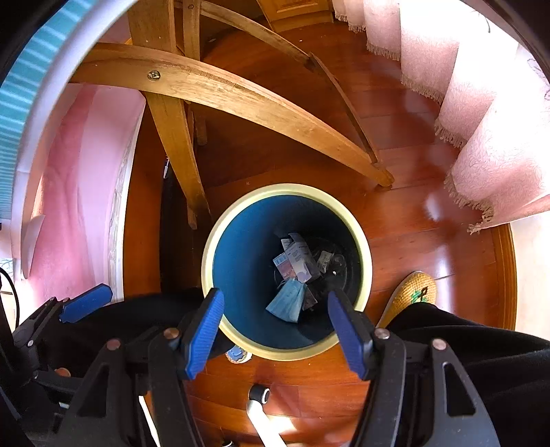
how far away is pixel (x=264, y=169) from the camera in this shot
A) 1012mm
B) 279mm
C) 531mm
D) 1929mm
C) 531mm
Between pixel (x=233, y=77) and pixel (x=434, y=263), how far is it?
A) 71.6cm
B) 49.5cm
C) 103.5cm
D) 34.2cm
B) 49.5cm
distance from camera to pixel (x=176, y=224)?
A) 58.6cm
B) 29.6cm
A) 58.6cm
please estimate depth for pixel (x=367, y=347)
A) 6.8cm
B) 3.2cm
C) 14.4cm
A) 6.8cm
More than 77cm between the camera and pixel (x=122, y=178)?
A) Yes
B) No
B) No
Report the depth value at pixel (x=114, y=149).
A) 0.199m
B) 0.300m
B) 0.300m
